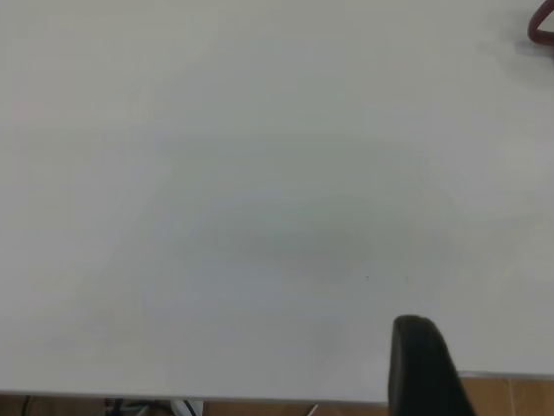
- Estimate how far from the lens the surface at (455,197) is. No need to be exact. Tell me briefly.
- The camera is 51 centimetres from the surface at (455,197).
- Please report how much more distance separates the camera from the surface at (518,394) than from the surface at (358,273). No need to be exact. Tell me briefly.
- It's 89 centimetres farther away.
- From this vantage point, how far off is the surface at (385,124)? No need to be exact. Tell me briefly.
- Looks like 54 centimetres.
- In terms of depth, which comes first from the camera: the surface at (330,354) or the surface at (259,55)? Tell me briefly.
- The surface at (330,354) is closer.
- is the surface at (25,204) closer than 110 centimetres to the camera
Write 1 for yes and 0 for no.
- 1
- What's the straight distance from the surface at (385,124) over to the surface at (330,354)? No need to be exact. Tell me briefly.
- ~21 centimetres
